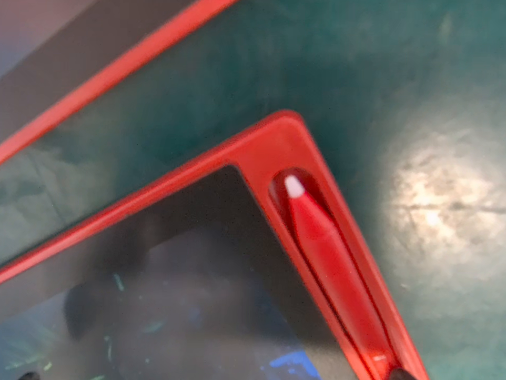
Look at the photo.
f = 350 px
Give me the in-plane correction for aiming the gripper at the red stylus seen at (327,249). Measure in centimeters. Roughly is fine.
Shift it 3 centimetres right and 4 centimetres up.
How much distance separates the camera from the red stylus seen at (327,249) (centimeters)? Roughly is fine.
Close to 8 centimetres.
